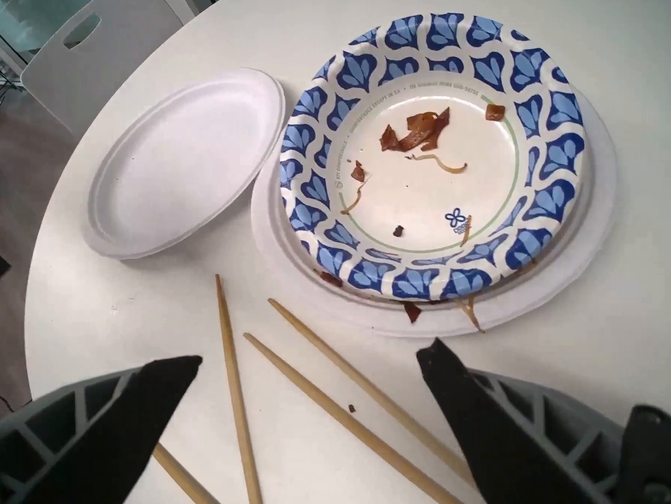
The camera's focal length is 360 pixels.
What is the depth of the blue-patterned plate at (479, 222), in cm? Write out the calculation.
Actual size ~ 17.6 cm
Opposite edges: (280, 156), (581, 156)
Size in pixels = 581 - 280 = 301 px
Depth = focal length * actual size / size in pixels = 360 * 17.6 / 301 = 21.0 cm
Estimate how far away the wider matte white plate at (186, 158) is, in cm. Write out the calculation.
Actual size ~ 25.3 cm
Opposite edges: (92, 248), (271, 77)
Size in pixels = sqrt((271 - 92)**2 + (248 - 77)**2) = 248 px
Depth = focal length * actual size / size in pixels = 360 * 25.3 / 248 = 36.7 cm
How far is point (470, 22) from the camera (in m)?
0.200
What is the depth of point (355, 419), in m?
0.208
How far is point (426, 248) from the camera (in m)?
0.233
